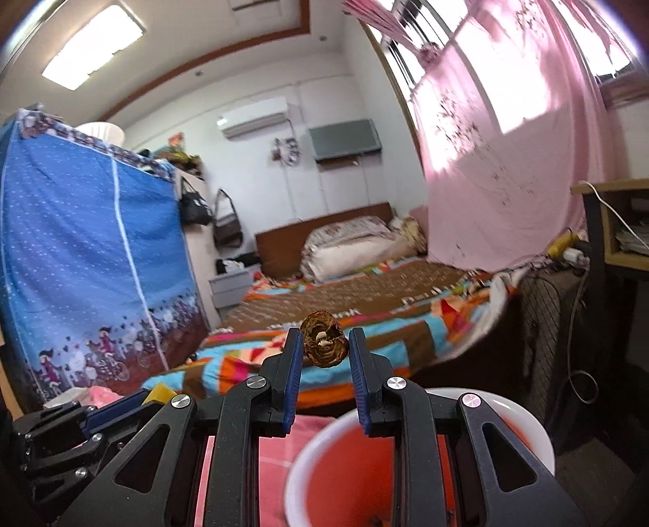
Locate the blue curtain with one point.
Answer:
(81, 243)

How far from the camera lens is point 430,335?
0.551 m

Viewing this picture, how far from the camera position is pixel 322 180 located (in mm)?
2504

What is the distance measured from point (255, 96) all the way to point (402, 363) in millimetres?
3106

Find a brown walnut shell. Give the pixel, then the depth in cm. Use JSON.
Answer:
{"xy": [324, 338], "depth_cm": 12.1}

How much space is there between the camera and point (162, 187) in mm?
1526

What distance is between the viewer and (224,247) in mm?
2530

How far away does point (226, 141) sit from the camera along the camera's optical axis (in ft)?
8.008

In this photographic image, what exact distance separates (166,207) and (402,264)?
1.791m

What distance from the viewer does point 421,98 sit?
1.276 metres

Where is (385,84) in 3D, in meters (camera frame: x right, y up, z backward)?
(0.549, 1.593, -1.641)

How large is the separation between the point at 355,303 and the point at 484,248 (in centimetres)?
72.5

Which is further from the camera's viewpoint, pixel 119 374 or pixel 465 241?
pixel 465 241

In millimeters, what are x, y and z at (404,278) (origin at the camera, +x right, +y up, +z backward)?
(456, -42, -1330)

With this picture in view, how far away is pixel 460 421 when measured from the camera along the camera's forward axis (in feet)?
0.191

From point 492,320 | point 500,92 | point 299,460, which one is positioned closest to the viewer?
point 299,460

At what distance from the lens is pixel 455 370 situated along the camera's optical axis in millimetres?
510

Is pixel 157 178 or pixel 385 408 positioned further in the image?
pixel 157 178

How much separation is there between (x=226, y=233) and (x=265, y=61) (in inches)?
89.54
